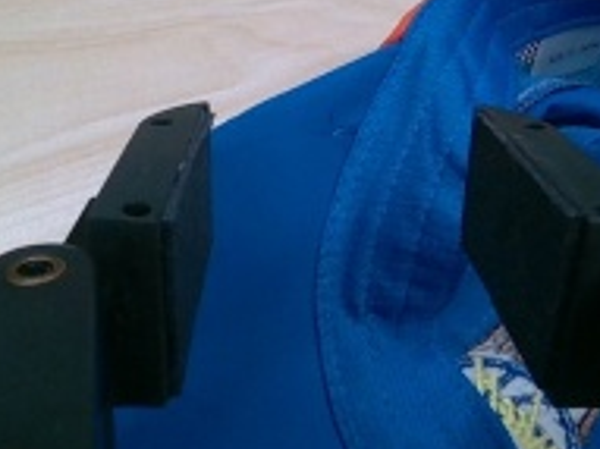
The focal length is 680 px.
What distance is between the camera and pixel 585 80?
207 millimetres

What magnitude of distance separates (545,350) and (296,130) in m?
0.07

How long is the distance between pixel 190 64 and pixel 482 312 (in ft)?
0.35

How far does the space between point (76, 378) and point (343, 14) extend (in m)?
0.18

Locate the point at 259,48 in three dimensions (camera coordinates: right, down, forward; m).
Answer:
(-0.012, -0.054, 0.204)

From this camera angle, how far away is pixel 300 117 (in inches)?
5.36

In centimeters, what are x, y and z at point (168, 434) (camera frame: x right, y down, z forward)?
(-2.6, 4.1, 13.6)

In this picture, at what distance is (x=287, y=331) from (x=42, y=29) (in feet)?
0.40

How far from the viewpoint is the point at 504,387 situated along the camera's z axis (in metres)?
0.15

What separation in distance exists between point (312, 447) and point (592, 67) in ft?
0.47

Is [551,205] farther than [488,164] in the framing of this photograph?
No

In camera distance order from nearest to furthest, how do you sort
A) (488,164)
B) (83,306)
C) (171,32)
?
(83,306)
(488,164)
(171,32)

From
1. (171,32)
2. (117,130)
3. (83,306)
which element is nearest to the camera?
(83,306)

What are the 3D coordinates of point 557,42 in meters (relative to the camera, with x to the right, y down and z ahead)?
(0.075, -0.053, 0.196)

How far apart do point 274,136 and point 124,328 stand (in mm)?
63

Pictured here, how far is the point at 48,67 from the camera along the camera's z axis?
19.0 cm

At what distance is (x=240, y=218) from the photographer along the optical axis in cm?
13.5

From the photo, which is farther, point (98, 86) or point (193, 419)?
point (98, 86)

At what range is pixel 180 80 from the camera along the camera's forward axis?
0.19m

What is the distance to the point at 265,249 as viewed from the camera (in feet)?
0.46

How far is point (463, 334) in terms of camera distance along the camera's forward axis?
0.16 metres

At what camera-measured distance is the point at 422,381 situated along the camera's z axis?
0.485 feet

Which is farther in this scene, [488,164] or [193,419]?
[193,419]
